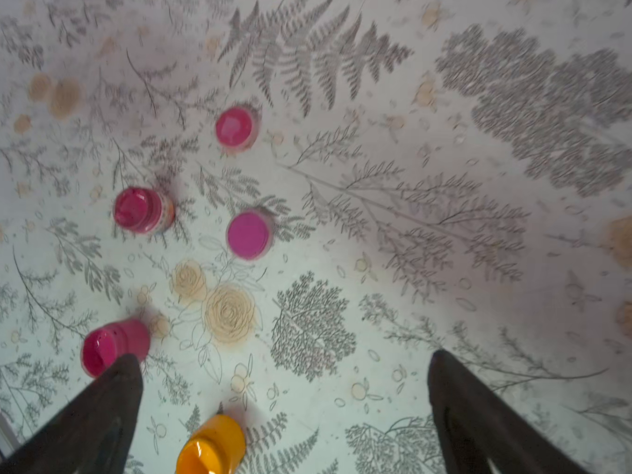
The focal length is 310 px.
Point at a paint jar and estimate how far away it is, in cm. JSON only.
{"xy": [211, 455], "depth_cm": 17.9}
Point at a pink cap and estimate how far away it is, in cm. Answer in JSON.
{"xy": [248, 235], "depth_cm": 22.3}
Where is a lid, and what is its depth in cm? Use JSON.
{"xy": [236, 120], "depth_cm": 24.4}
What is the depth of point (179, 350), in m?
0.230
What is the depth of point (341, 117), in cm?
23.4
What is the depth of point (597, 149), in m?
0.189
